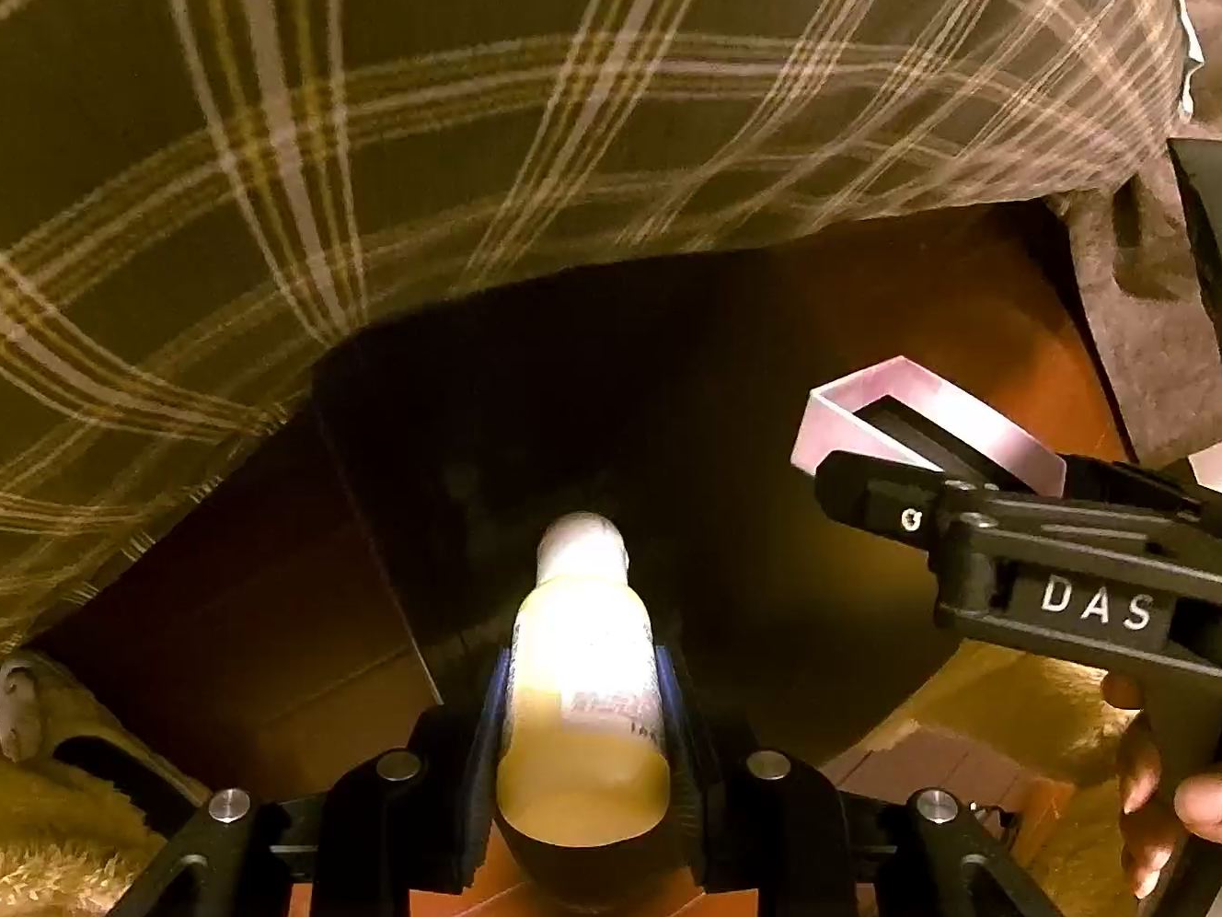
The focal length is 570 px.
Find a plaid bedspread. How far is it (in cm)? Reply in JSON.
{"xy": [366, 145], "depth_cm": 5.1}
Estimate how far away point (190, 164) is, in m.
0.037
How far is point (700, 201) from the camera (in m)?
0.116
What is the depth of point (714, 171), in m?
0.100
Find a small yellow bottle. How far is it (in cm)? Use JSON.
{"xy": [582, 773], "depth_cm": 8.7}
